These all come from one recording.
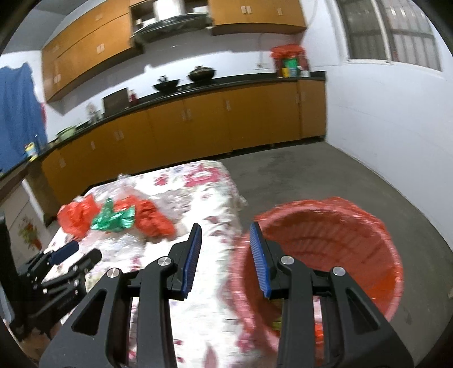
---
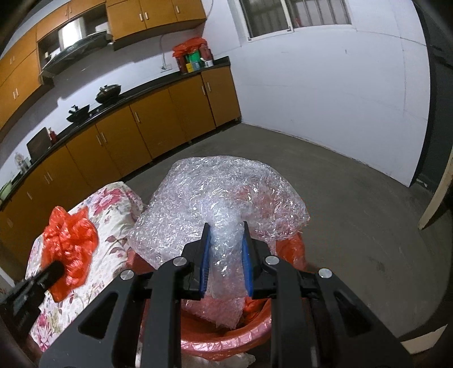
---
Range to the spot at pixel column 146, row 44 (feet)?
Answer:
Roughly 4.9 feet.
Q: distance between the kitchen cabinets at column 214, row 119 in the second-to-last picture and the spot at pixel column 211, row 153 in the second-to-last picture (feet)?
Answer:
1.2 feet
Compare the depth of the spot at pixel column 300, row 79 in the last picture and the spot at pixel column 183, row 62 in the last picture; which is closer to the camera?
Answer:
The spot at pixel column 300, row 79 in the last picture is nearer.
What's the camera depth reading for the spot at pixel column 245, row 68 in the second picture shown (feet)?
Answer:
The spot at pixel column 245, row 68 in the second picture shown sits about 5.0 feet away.
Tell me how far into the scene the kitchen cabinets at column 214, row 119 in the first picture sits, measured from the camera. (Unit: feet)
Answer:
Maybe 5.3 feet.
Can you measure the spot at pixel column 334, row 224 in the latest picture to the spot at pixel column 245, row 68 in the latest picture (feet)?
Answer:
approx 5.4 feet
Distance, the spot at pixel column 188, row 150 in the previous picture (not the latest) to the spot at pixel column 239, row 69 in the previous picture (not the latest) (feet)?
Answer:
4.0 feet or so.
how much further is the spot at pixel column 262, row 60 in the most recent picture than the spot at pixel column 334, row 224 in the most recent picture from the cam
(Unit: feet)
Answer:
That's about 1.8 feet.
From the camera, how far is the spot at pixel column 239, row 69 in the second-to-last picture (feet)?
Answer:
6.1 feet from the camera.
